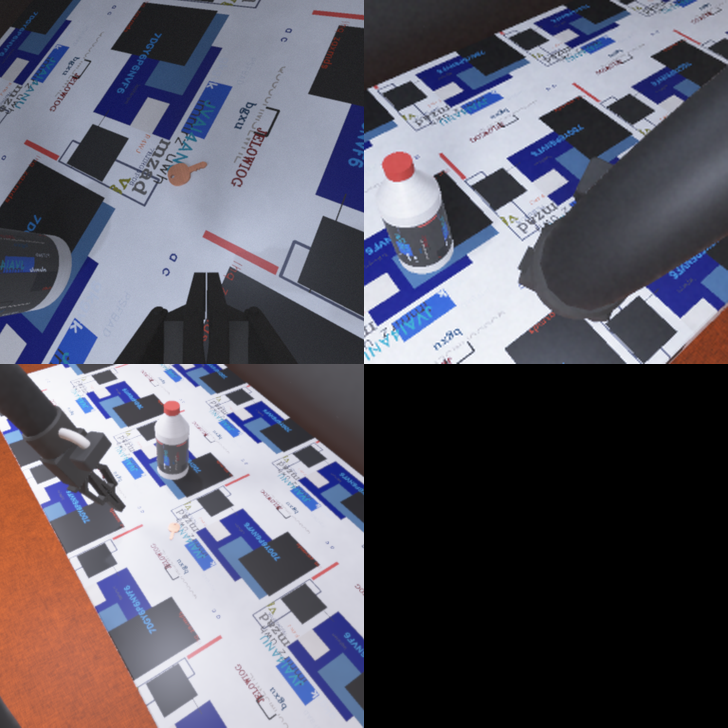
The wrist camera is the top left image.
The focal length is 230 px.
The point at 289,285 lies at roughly 16.8 centimeters from the camera.
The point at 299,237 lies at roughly 17.6 centimeters from the camera.
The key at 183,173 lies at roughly 22.6 centimeters from the camera.
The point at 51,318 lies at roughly 22.7 centimeters from the camera.
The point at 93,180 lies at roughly 26.4 centimeters from the camera.
